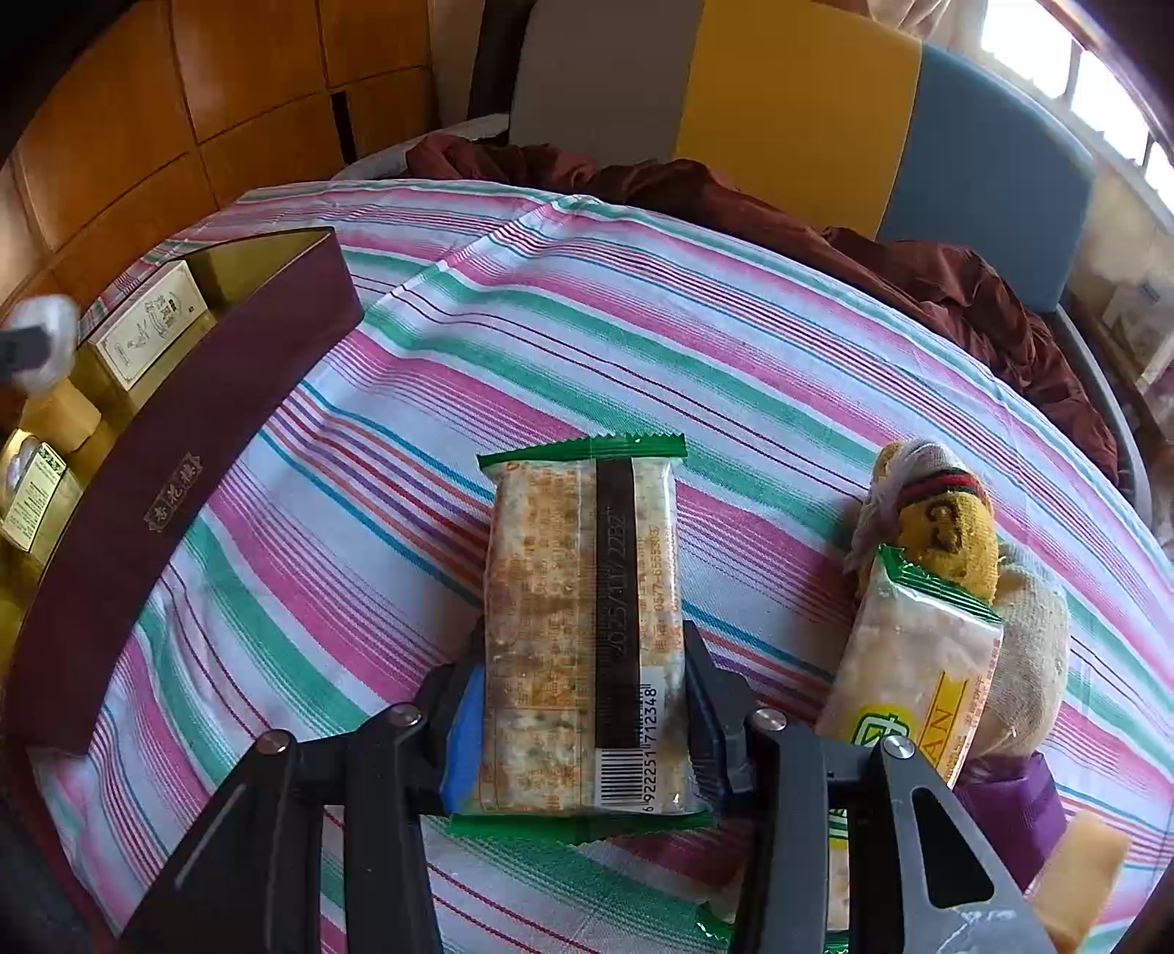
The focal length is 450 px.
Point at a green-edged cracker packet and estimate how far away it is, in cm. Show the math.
Position in the image: (584, 624)
Edges: (486, 627), (682, 625)
Apparent span = √((682 - 486)² + (627 - 625)²) = 196 px
True span ≈ 4.5 cm
Distance = focal length × true span / apparent span = 450 × 4.5 / 196 = 10.3 cm
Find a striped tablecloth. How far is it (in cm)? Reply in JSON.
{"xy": [661, 331], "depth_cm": 19.5}
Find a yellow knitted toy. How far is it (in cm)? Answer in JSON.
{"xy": [947, 525], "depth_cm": 9.5}
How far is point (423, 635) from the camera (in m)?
0.121
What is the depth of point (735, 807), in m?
0.063
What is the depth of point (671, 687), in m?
0.093
